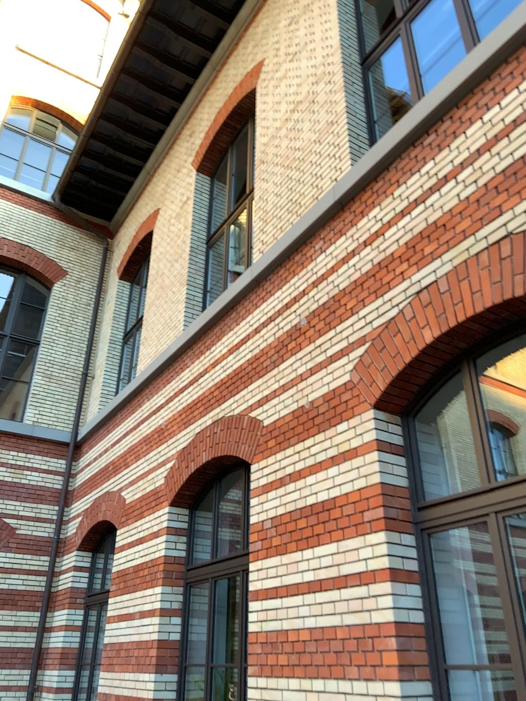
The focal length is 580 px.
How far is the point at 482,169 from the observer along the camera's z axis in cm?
361

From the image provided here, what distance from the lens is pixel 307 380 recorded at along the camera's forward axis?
466cm

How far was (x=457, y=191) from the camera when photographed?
3.75 meters

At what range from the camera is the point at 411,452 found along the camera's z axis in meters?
3.74

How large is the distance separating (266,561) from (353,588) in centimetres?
104

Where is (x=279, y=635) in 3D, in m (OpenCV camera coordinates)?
(0.12, 2.05, 4.07)

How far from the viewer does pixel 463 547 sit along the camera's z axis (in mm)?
3553

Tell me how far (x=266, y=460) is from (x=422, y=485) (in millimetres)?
1441

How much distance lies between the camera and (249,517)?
4.78 m

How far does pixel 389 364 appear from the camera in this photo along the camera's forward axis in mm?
3857

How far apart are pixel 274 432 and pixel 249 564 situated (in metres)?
1.05

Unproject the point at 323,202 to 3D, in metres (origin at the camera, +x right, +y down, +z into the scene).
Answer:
(0.52, -1.19, 4.89)

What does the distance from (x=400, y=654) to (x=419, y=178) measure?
3038 millimetres

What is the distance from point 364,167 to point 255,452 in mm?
2502

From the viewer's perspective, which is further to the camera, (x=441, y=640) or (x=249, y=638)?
(x=249, y=638)

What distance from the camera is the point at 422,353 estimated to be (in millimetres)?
3604

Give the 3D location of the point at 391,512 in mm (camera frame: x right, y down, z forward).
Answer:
(804, 1045, 3592)

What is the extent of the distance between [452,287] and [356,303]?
0.92 m

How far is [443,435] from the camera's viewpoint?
13.4 feet
